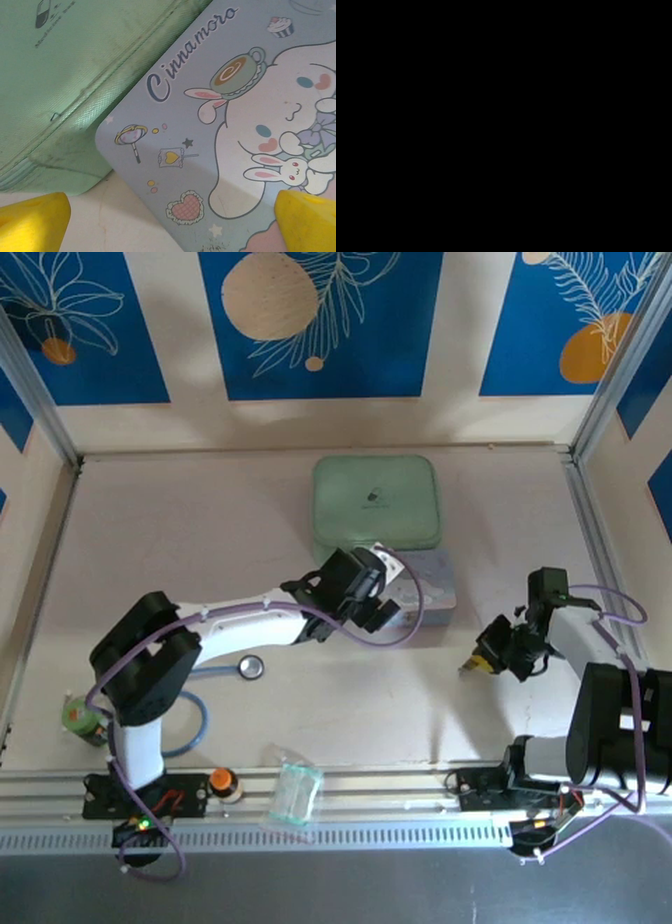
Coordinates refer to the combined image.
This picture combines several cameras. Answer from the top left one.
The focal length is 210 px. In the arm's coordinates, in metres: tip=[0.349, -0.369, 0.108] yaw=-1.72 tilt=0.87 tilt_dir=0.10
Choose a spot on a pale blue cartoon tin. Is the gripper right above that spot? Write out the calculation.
Pale blue cartoon tin: pixel (236, 132)
Going straight down, the gripper lands at: (179, 203)
Error right in the image ~ 0.032 m
Error up in the image ~ 0.034 m
Image right, in the arm's axes = (cos(yaw), sin(yaw)) = (cos(-1.72), sin(-1.72)) = (-0.149, -0.989)
Image up, in the arm's axes = (-sin(yaw), cos(yaw)) = (0.989, -0.149)
Move = error right * image right + error up * image up = 0.032 * (-0.149, -0.989) + 0.034 * (0.989, -0.149) = (0.029, -0.037) m
New position = tip + move = (0.349, -0.369) + (0.029, -0.037) = (0.378, -0.406) m
Distance to move = sqrt(0.029**2 + (-0.037)**2) = 0.047 m
Lined up (within 0.02 m)? 0.047 >= 0.02, so no
